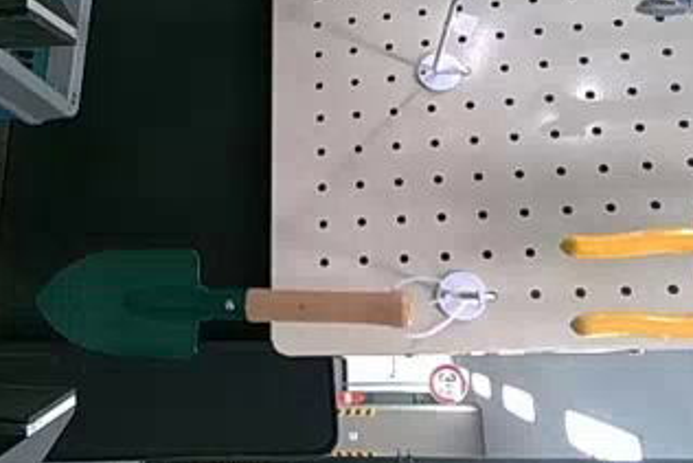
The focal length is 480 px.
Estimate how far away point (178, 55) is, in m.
0.43
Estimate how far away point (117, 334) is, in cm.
27.0
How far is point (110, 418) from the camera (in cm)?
38.1
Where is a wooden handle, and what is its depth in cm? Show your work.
Location: (327, 308)
Edge pixels: (246, 306), (410, 309)
Apparent span = √((410 − 246)² + (309 − 306)²) = 164 px
Real span ≈ 8.8 cm
Depth = focal length × real span ÷ apparent span = 480 × 8.8 ÷ 164 = 25.8 cm
